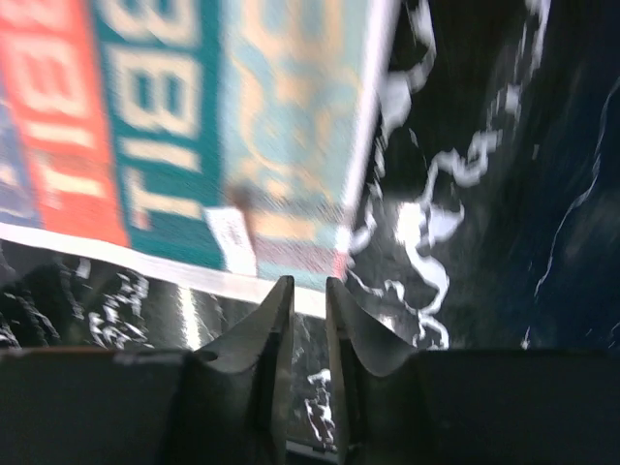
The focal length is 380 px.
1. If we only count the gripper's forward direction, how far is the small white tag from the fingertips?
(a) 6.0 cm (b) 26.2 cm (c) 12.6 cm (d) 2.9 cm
(a) 6.0 cm
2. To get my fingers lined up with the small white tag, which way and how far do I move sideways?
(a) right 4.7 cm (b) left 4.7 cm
(b) left 4.7 cm
